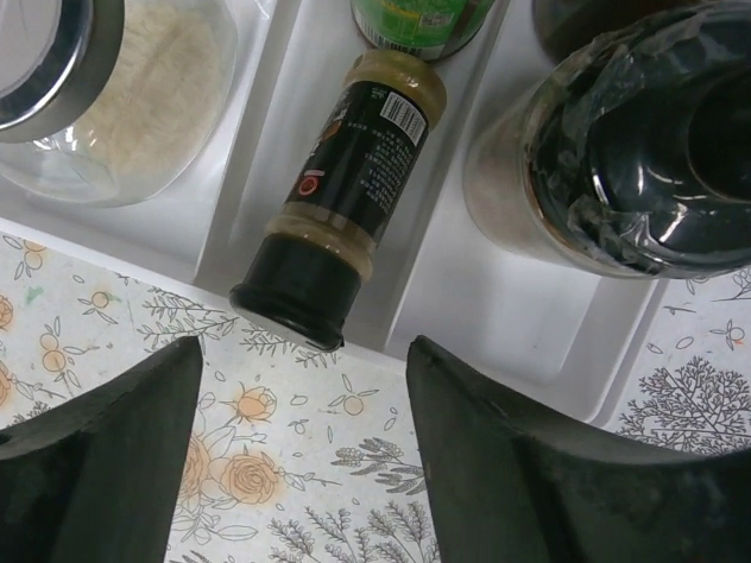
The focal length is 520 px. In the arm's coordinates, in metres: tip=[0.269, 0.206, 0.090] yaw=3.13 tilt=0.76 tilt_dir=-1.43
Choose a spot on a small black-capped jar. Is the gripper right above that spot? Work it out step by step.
Small black-capped jar: pixel (311, 269)
Where the gripper would land: (308, 336)
Offset right in the picture ≈ 0.001 m
Offset up in the picture ≈ 0.021 m
Picture right, in the arm's axes = (cos(yaw), sin(yaw)) = (cos(3.13), sin(3.13)) = (-1.000, 0.012)
Picture up, in the arm's axes = (-sin(yaw), cos(yaw)) = (-0.012, -1.000)
Move = offset right * picture right + offset up * picture up = 0.001 * (-1.000, 0.012) + 0.021 * (-0.012, -1.000) = (-0.001, -0.021) m
Goal = tip + move = (0.269, 0.206) + (-0.001, -0.021) = (0.268, 0.185) m
Length of the move = sqrt((-0.001)^2 + (-0.021)^2) = 0.021 m
Lined up (within 0.02 m)? 0.021 >= 0.02, so no
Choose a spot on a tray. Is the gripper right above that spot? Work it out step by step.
Tray: pixel (538, 322)
Where the gripper would land: (308, 336)
Offset right in the picture ≈ 0.090 m
Offset up in the picture ≈ -0.007 m, ignoring height (the point only appears above the landing spot because of the viewpoint)
Picture right, in the arm's axes = (cos(yaw), sin(yaw)) = (cos(3.13), sin(3.13)) = (-1.000, 0.012)
Picture up, in the arm's axes = (-sin(yaw), cos(yaw)) = (-0.012, -1.000)
Move = offset right * picture right + offset up * picture up = 0.090 * (-1.000, 0.012) + (-0.007) * (-0.012, -1.000) = (-0.090, 0.008) m
Goal = tip + move = (0.269, 0.206) + (-0.090, 0.008) = (0.179, 0.214) m
Length of the move = sqrt((-0.090)^2 + 0.008^2) = 0.090 m
Lined up (within 0.02 m)? 0.090 >= 0.02, so no
